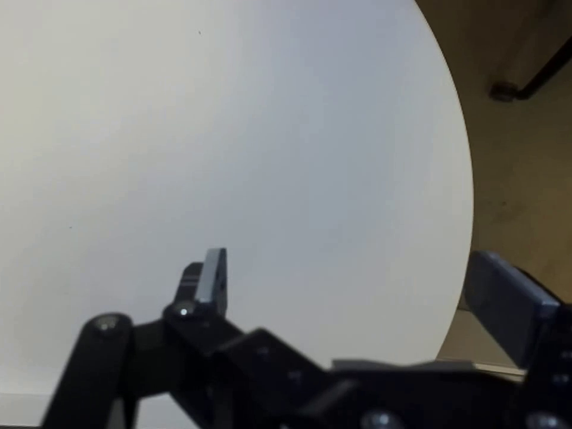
The distance between the lens and point (481, 314) is 15.5 centimeters.
Measured from the camera, the farther of point (330, 24) and point (477, 348) is point (477, 348).
Of point (407, 406) and point (179, 123), the one with the larger depth is point (179, 123).
